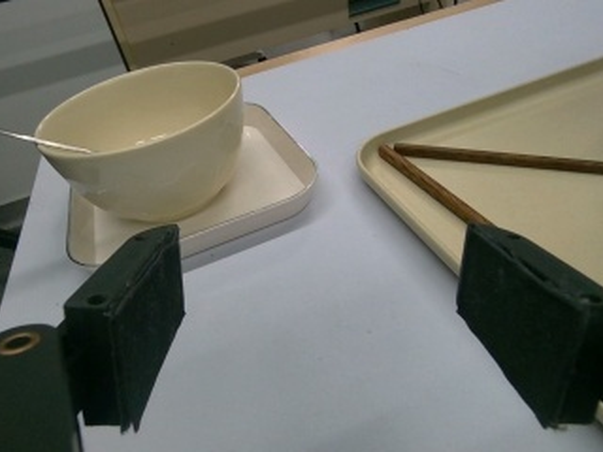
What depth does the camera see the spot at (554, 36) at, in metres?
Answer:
0.389
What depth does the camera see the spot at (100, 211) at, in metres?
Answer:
0.271
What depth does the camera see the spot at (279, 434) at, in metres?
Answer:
0.148
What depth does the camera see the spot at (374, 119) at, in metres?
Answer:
0.318
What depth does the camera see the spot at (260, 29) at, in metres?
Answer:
1.402
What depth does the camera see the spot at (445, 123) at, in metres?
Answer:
0.285
